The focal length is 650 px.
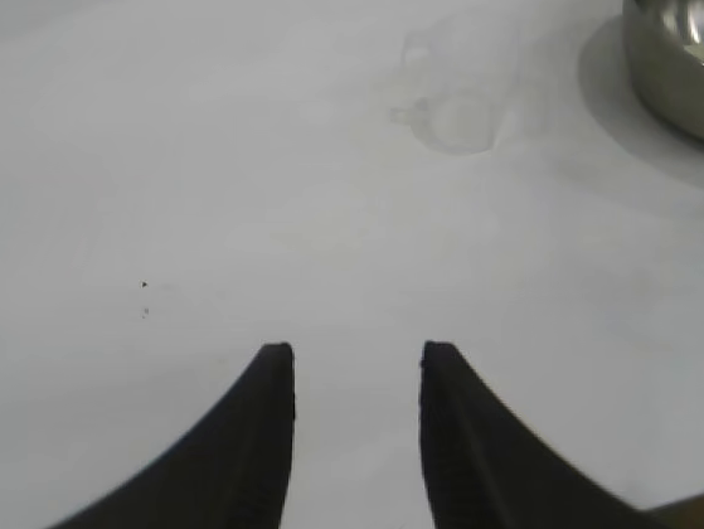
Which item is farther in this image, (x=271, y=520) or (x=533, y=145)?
(x=533, y=145)

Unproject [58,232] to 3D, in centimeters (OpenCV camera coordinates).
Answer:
(-20.5, -2.3, 46.0)

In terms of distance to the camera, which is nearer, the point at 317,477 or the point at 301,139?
the point at 317,477

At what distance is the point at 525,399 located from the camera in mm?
389

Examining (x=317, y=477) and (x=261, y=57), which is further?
(x=261, y=57)

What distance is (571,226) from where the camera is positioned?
444 millimetres

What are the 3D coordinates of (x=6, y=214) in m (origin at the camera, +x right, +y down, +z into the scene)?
(-0.245, -0.036, 0.468)

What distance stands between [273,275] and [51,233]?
0.162 meters

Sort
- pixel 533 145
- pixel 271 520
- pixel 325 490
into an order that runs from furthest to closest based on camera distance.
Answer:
1. pixel 533 145
2. pixel 325 490
3. pixel 271 520

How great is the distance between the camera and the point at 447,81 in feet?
1.670

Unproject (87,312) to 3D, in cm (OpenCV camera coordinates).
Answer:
(-17.2, 3.1, 43.0)

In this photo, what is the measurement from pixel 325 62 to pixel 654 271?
0.292 meters

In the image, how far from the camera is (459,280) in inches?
16.83

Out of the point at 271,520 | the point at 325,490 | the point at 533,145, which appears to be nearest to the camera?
the point at 271,520

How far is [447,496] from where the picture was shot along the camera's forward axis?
0.327 ft

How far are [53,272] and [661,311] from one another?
0.398m

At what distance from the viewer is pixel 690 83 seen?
0.422 meters

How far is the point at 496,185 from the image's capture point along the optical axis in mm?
462

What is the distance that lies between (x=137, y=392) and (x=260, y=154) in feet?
0.621

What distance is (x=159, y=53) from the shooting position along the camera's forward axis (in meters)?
0.538

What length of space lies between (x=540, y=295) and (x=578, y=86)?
0.187 meters

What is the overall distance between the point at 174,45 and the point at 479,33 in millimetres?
253

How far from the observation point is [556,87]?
1.651 ft
